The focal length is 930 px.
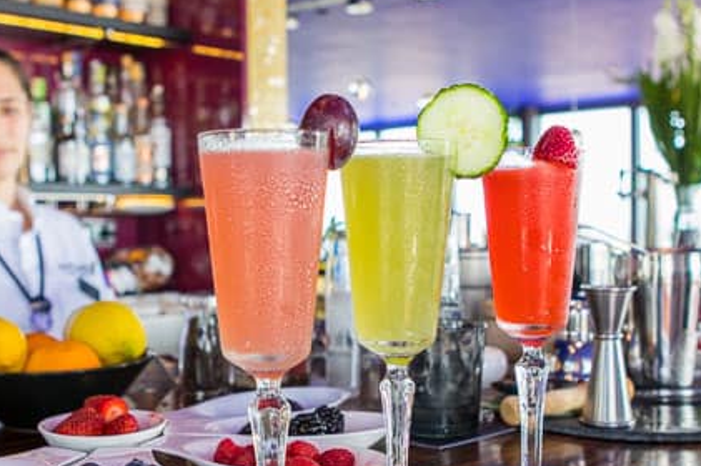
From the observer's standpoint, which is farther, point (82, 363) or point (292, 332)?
point (82, 363)

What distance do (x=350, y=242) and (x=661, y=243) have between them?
1.47 metres

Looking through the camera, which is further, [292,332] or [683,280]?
[683,280]

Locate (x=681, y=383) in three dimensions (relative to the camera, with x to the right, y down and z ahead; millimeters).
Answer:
(536, 245, 1513)

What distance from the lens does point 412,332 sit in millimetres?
875

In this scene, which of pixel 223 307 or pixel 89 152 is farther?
pixel 89 152

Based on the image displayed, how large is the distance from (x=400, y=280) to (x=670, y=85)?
78.5 inches

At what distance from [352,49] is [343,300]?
8258 millimetres

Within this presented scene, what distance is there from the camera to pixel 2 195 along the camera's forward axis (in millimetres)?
2758

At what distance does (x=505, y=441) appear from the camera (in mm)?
1208

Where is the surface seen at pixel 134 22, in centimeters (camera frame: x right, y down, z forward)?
(-79, -77, 342)

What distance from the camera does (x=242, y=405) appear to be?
1.25m

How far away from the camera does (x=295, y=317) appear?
0.79 meters

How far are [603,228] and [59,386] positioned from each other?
0.83 metres

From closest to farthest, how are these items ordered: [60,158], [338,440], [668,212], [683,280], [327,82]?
[338,440], [683,280], [668,212], [60,158], [327,82]

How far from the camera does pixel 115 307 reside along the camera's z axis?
1441mm

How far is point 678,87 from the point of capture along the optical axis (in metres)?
2.58

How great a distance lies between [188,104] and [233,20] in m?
0.38

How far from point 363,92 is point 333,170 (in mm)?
10213

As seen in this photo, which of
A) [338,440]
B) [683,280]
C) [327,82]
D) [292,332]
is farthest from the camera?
[327,82]

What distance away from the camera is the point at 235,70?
3.81 m

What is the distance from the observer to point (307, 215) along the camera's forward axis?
0.78m

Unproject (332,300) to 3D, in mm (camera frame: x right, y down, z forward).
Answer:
(-31, 115, 1587)
